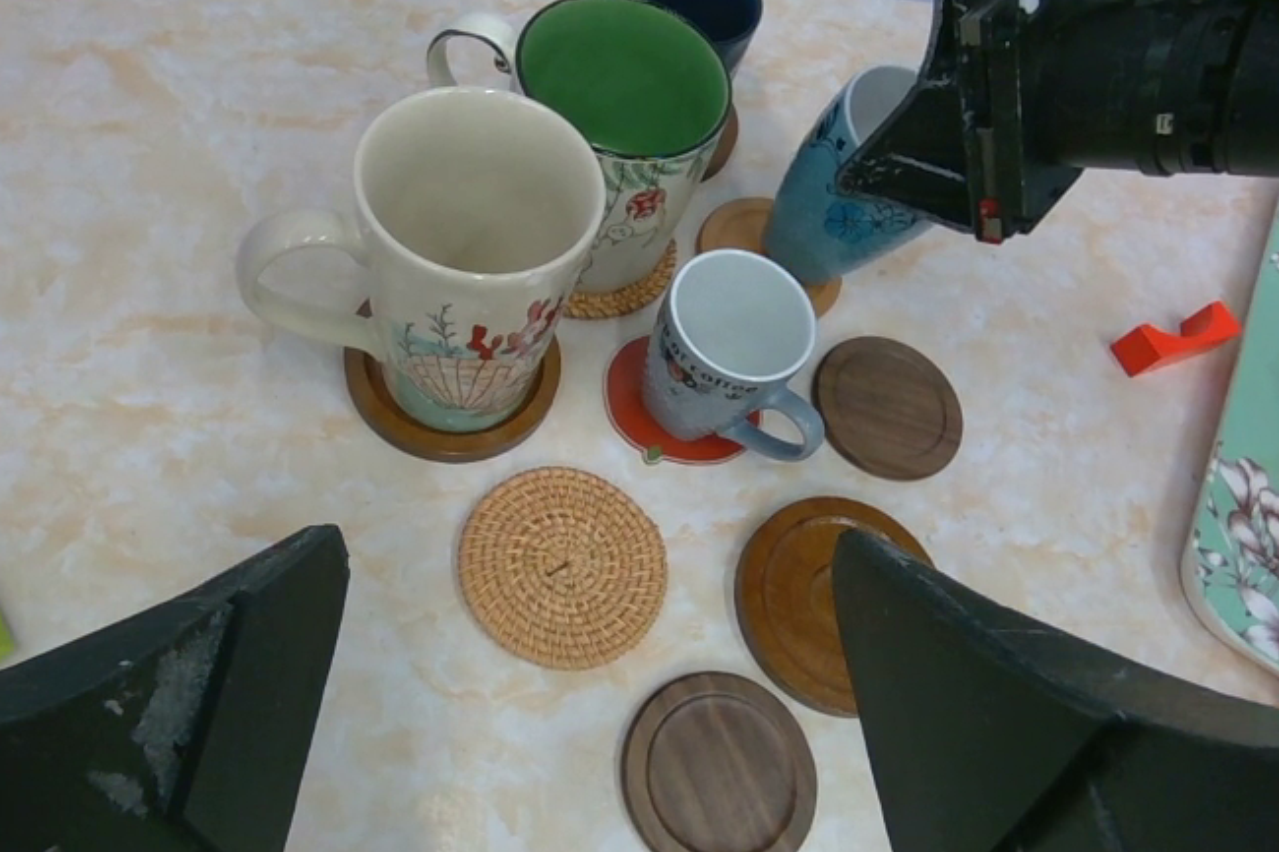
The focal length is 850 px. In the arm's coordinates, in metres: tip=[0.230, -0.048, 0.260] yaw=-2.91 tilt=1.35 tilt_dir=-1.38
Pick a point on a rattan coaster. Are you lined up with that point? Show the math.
Rattan coaster: at (559, 542)
Where the gripper would land if lowered straight down: (476, 746)
Error right in the image: about 0.033 m
Error up in the image: about 0.093 m
Image right, in the arm's axes = (cos(yaw), sin(yaw)) = (cos(-2.91), sin(-2.91)) = (-0.973, -0.230)
Image up, in the arm's axes = (-sin(yaw), cos(yaw)) = (0.230, -0.973)
Move = error right * image right + error up * image up = 0.033 * (-0.973, -0.230) + 0.093 * (0.230, -0.973) = (-0.011, -0.098) m
Target = tip + move = (0.230, -0.048) + (-0.011, -0.098) = (0.219, -0.146) m
Length of the move = sqrt((-0.011)^2 + (-0.098)^2) = 0.099 m
Lined up (within 0.02 m)? 0.099 >= 0.02, so no
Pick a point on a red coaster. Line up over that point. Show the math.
Red coaster: at (634, 424)
Where the gripper would land if lowered straight down: (476, 746)
Error right in the image: about 0.072 m
Error up in the image: about 0.162 m
Image right, in the arm's axes = (cos(yaw), sin(yaw)) = (cos(-2.91), sin(-2.91)) = (-0.973, -0.230)
Image up, in the arm's axes = (-sin(yaw), cos(yaw)) = (0.230, -0.973)
Move = error right * image right + error up * image up = 0.072 * (-0.973, -0.230) + 0.162 * (0.230, -0.973) = (-0.033, -0.174) m
Target = tip + move = (0.230, -0.048) + (-0.033, -0.174) = (0.197, -0.222) m
Length of the move = sqrt((-0.033)^2 + (-0.174)^2) = 0.177 m
Lined up already (within 0.02 m)? 0.177 >= 0.02, so no
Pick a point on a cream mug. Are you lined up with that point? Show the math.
Cream mug: at (467, 235)
Where the gripper would land if lowered straight down: (476, 746)
Error right in the image: about -0.024 m
Error up in the image: about 0.209 m
Image right, in the arm's axes = (cos(yaw), sin(yaw)) = (cos(-2.91), sin(-2.91)) = (-0.973, -0.230)
Image up, in the arm's axes = (-sin(yaw), cos(yaw)) = (0.230, -0.973)
Move = error right * image right + error up * image up = -0.024 * (-0.973, -0.230) + 0.209 * (0.230, -0.973) = (0.071, -0.198) m
Target = tip + move = (0.230, -0.048) + (0.071, -0.198) = (0.301, -0.246) m
Length of the move = sqrt(0.071^2 + (-0.198)^2) = 0.210 m
Lined up (within 0.02 m)? 0.210 >= 0.02, so no
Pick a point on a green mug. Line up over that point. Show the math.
Green mug: at (612, 60)
Where the gripper would land if lowered straight down: (476, 746)
Error right in the image: about 0.040 m
Error up in the image: about 0.313 m
Image right, in the arm's axes = (cos(yaw), sin(yaw)) = (cos(-2.91), sin(-2.91)) = (-0.973, -0.230)
Image up, in the arm's axes = (-sin(yaw), cos(yaw)) = (0.230, -0.973)
Move = error right * image right + error up * image up = 0.040 * (-0.973, -0.230) + 0.313 * (0.230, -0.973) = (0.033, -0.314) m
Target = tip + move = (0.230, -0.048) + (0.033, -0.314) = (0.263, -0.362) m
Length of the move = sqrt(0.033^2 + (-0.314)^2) = 0.316 m
Lined up already (within 0.02 m)? 0.316 >= 0.02, so no
